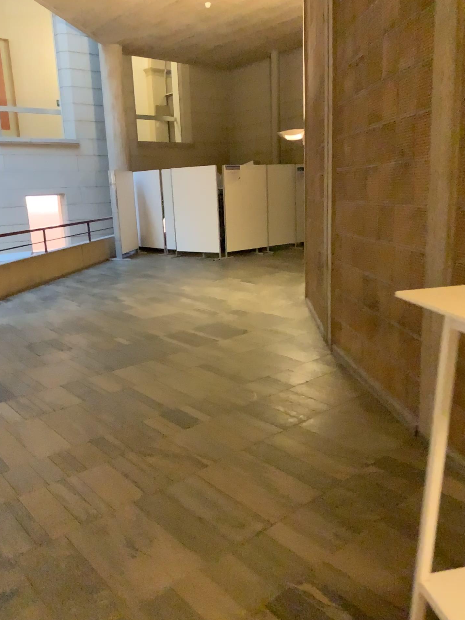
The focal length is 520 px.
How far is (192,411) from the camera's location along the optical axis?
11.6 ft

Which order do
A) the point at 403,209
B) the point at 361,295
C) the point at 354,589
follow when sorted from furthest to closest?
the point at 361,295, the point at 403,209, the point at 354,589

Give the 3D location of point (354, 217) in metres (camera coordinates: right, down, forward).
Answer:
(0.94, -0.71, 4.01)

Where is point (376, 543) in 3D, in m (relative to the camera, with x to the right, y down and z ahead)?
(0.60, 0.96, 2.17)

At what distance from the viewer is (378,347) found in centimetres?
364

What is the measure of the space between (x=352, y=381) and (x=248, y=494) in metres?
1.70

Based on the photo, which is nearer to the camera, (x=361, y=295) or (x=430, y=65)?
(x=430, y=65)

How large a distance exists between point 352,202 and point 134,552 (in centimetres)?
294

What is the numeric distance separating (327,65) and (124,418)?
337 centimetres

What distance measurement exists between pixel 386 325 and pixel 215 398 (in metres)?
1.29

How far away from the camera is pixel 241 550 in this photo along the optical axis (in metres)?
2.18

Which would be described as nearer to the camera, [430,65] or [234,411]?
[430,65]

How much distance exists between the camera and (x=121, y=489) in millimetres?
2656

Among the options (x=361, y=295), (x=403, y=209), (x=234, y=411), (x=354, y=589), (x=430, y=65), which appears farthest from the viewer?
(x=361, y=295)

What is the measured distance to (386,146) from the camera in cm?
329

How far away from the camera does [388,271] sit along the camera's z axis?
342 centimetres

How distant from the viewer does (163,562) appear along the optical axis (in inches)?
83.9

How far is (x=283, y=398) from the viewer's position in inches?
146

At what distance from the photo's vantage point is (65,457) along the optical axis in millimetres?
2992

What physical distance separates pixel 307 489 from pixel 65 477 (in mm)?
1279

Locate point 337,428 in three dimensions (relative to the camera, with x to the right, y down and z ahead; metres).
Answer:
(0.64, 0.72, 3.21)

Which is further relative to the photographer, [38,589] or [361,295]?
[361,295]

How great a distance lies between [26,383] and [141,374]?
0.91m
